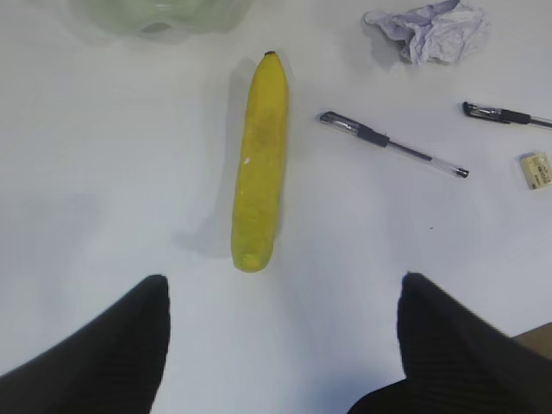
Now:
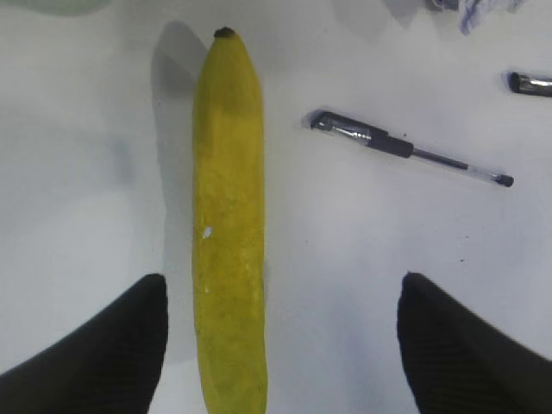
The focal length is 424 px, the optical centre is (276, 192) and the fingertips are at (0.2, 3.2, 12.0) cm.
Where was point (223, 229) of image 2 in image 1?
[256, 159]
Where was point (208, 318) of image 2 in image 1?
[240, 207]
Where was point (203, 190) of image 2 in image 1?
[247, 136]
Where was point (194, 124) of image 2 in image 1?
[247, 101]
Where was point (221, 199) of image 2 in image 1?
[257, 141]
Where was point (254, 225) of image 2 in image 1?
[276, 158]
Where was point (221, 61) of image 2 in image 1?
[266, 66]
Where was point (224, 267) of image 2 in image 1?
[254, 181]
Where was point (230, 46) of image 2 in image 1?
[272, 59]
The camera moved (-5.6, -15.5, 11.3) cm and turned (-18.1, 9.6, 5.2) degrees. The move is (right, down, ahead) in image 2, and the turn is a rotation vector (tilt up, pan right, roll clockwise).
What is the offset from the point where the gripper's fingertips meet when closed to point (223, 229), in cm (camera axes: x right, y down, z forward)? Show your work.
Same point in image 1: (256, 159)
Lens distortion: small
With the camera's turn undone = (256, 159) rotated by (18.1, -9.6, -5.2) degrees = (169, 19)
Disparity in y = 19 − 229 = -210 px
Pixels from centre = 19 − 192 = -173 px
Depth = (focal length × move down − pixels from centre × move ahead) ÷ disparity = (424 × (-15.5) − (-173) × 11.3) ÷ (-210) = (-6572 − (-1954.9)) ÷ (-210) = -4617.1 ÷ (-210) = 22.0 cm
Right of the camera = (x − centre x) × depth ÷ focal length = (223 − 276) × 22.0 ÷ 424 = -2.8 cm
Down from the camera = (y − centre y) × depth ÷ focal length = (229 − 192) × 22.0 ÷ 424 = 1.9 cm
Offset = (right, down, depth) − fingertips = (-2.8, 1.9, 22.0) − (0.2, 3.2, 12.0) = (-3.0, -1.3, 10.0) cm
Between the fingers? no
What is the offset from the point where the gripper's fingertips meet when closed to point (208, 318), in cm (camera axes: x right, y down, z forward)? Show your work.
Same point in image 1: (240, 207)
Lens distortion: small
With the camera's turn undone = (240, 207) rotated by (18.1, -9.6, -5.2) degrees = (159, 75)
Disparity in y = 75 − 318 = -243 px
Pixels from centre = 75 − 192 = -117 px
Depth = (focal length × move down − pixels from centre × move ahead) ÷ disparity = (424 × (-15.5) − (-117) × 11.3) ÷ (-243) = (-6572 − (-1322.1)) ÷ (-243) = -5249.9 ÷ (-243) = 21.6 cm
Right of the camera = (x − centre x) × depth ÷ focal length = (208 − 276) × 21.6 ÷ 424 = -3.5 cm
Down from the camera = (y − centre y) × depth ÷ focal length = (318 − 192) × 21.6 ÷ 424 = 6.4 cm
Offset = (right, down, depth) − fingertips = (-3.5, 6.4, 21.6) − (0.2, 3.2, 12.0) = (-3.7, 3.2, 9.6) cm
Between the fingers? no
